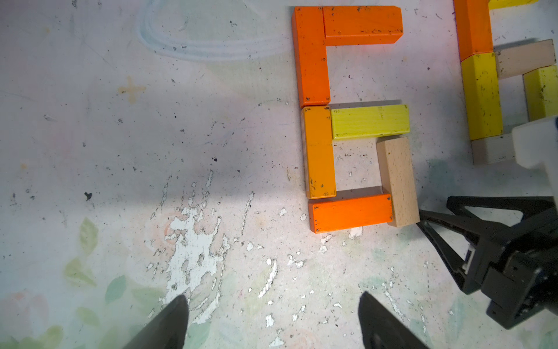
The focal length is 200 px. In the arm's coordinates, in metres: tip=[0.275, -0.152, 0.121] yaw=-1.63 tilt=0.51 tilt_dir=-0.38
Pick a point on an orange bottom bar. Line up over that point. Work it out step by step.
Orange bottom bar: at (352, 213)
Spot straight below the gripper: (254, 240)
Offset right in the image ≈ 0.101 m
Offset up in the image ≈ 0.026 m
Image right, in the arm's axes = (cos(yaw), sin(yaw)) = (cos(-1.63), sin(-1.63)) = (-0.059, -0.998)
Image up, in the arm's axes = (-sin(yaw), cos(yaw)) = (0.998, -0.059)
Move = offset right * image right + offset up * image up = 0.101 * (-0.059, -0.998) + 0.026 * (0.998, -0.059) = (0.020, -0.102) m
New position = tip + move = (0.275, -0.152) + (0.020, -0.102) = (0.295, -0.254) m
Distance to move = sqrt(0.020^2 + (-0.102)^2) = 0.104 m
Lined up before moving (within 0.02 m)? 0.104 >= 0.02, so no
